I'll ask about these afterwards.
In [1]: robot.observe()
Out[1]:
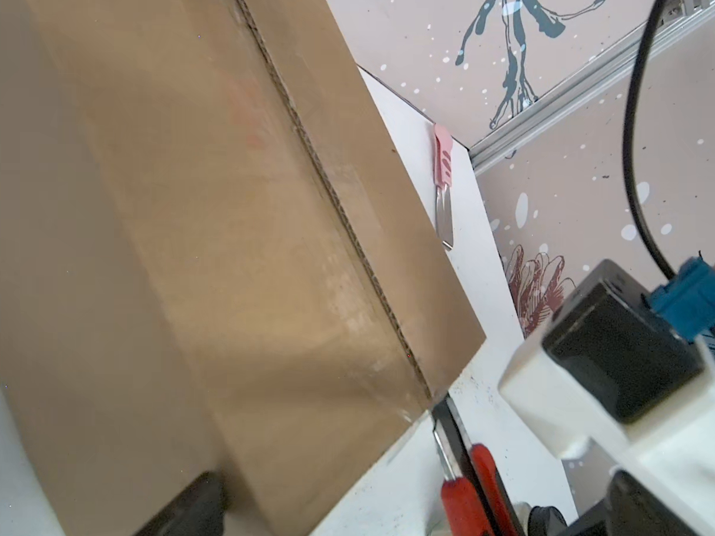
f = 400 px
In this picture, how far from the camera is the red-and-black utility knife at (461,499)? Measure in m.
0.140 meters

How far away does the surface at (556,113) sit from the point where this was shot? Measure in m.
0.705 meters

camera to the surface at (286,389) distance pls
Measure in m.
0.112 meters

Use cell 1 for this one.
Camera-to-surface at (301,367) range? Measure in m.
0.118 meters

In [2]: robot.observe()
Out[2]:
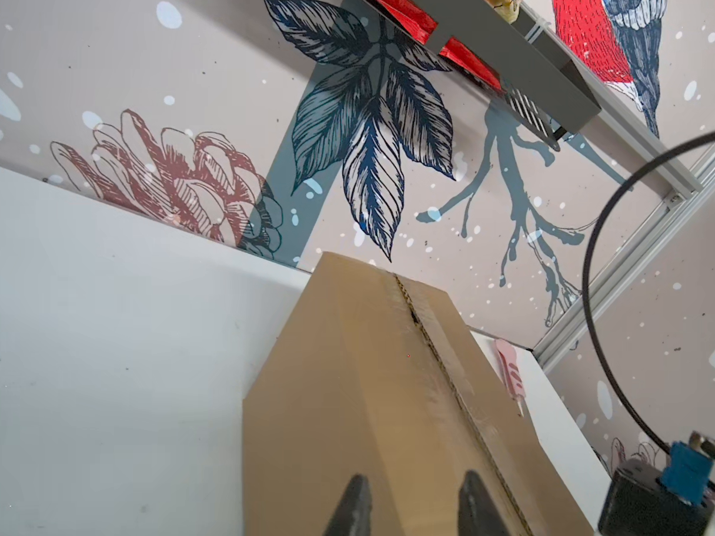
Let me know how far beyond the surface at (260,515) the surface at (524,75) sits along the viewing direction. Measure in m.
0.078 meters

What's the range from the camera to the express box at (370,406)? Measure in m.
0.213 meters

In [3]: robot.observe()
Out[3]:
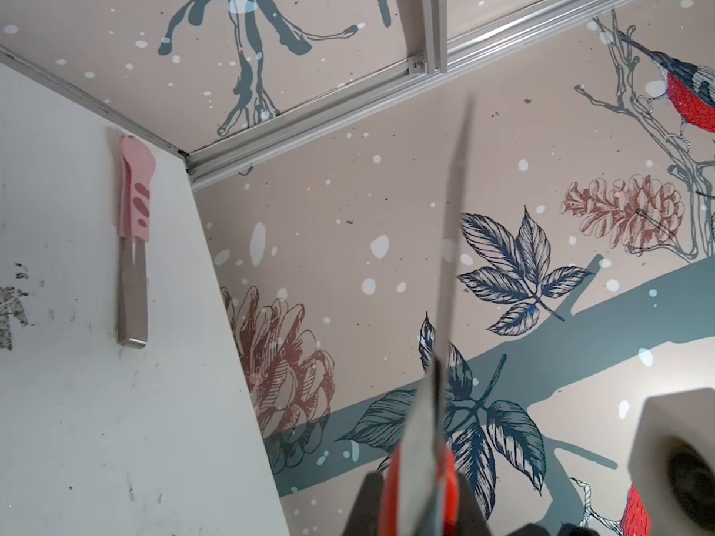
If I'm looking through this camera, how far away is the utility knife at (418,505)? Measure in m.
0.067 meters

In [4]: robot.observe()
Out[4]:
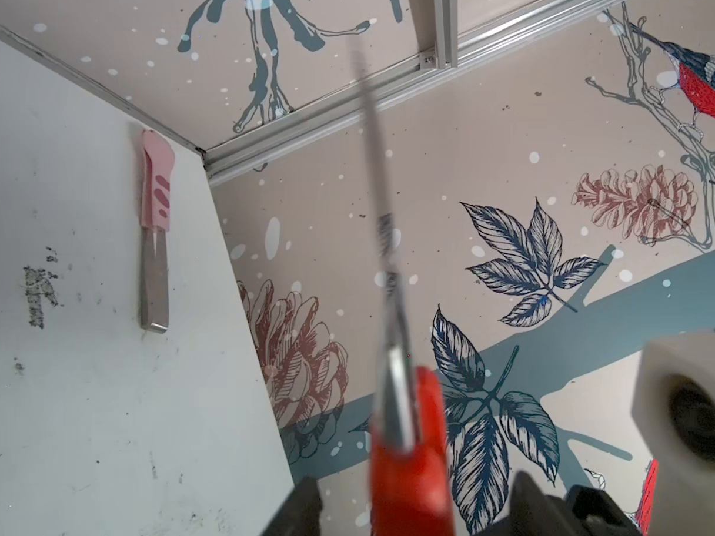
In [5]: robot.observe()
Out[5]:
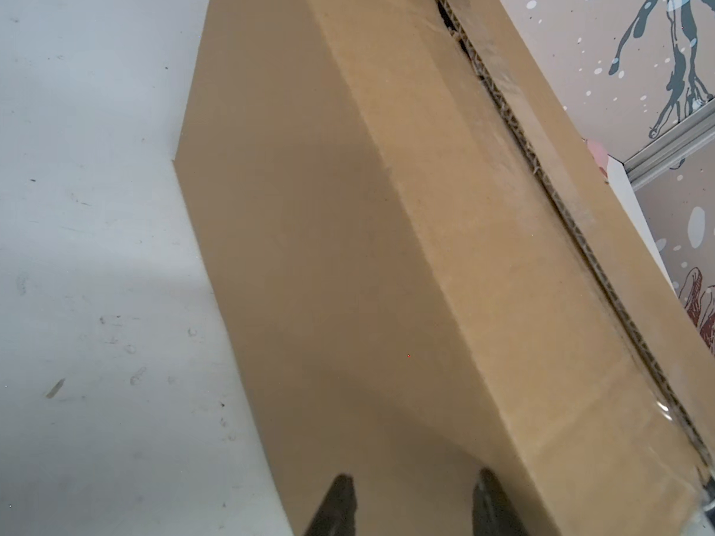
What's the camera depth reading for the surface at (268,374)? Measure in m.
0.190 meters

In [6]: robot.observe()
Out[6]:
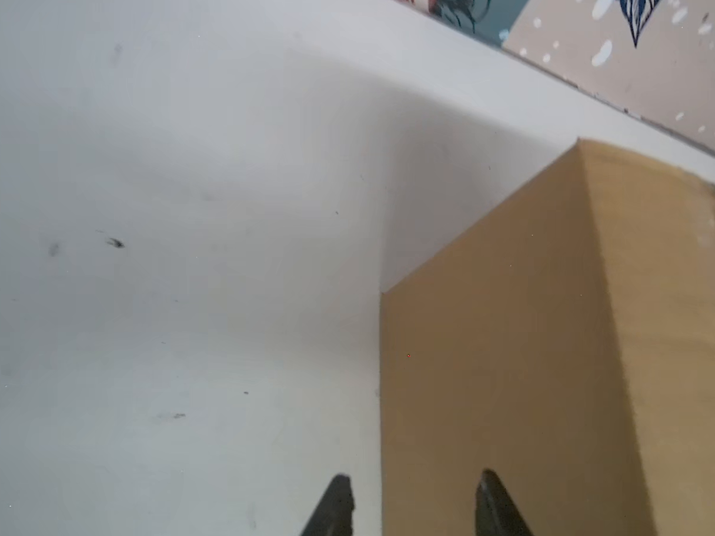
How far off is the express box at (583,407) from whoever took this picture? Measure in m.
0.105 meters

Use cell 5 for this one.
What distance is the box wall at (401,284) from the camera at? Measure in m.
0.103 meters

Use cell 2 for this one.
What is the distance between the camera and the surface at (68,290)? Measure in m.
0.388 meters

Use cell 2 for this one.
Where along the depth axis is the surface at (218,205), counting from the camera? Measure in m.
0.566 meters

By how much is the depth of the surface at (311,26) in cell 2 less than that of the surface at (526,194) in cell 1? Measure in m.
0.258 meters

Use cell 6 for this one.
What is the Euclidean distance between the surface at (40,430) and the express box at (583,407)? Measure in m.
0.215 meters

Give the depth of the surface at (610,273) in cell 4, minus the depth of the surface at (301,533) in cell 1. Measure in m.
0.432 meters

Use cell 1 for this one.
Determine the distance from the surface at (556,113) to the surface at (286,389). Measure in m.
0.778 meters

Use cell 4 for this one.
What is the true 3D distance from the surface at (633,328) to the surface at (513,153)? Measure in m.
0.301 meters

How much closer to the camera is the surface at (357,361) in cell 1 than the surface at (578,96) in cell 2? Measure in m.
0.245 meters

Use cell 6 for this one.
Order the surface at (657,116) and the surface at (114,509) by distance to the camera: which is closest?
the surface at (114,509)

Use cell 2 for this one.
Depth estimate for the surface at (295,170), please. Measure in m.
0.561 meters

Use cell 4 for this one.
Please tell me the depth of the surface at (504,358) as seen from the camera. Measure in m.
0.567 meters

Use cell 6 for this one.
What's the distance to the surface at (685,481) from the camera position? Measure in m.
0.088 meters

